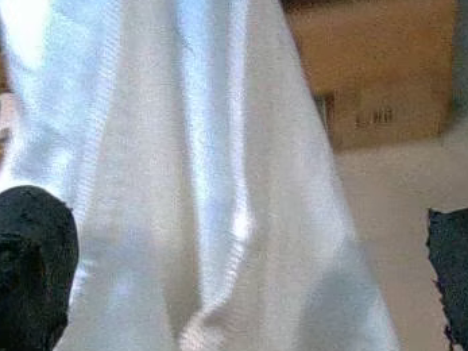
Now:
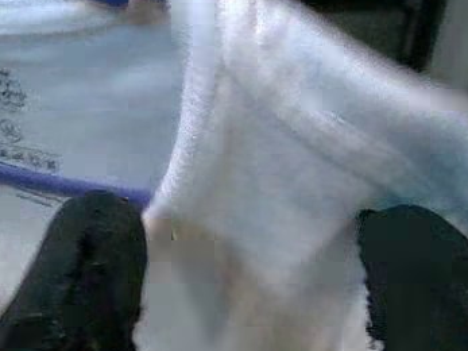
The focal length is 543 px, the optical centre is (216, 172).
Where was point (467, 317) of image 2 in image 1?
on the gripper
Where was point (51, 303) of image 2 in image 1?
on the gripper
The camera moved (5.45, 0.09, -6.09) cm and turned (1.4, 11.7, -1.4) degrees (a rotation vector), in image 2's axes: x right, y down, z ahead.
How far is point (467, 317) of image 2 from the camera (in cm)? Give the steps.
In image 1: it moves with the camera, so can't triangulate
Depth by eye: about 6.7 cm
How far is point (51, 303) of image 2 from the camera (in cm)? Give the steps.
In image 1: it moves with the camera, so can't triangulate
Depth by eye: about 6.6 cm
